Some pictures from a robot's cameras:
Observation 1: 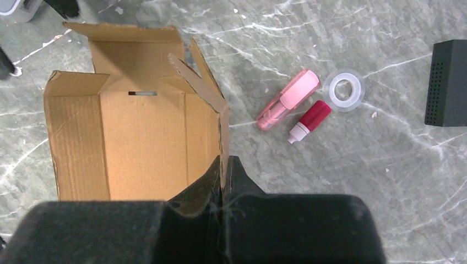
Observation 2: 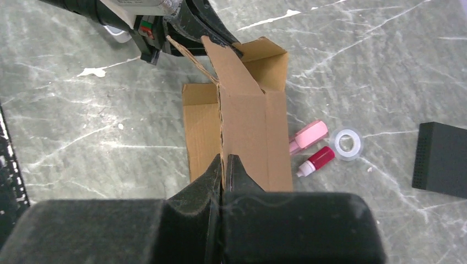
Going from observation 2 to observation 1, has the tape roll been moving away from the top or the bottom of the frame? the bottom
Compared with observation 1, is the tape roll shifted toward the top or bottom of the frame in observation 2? bottom
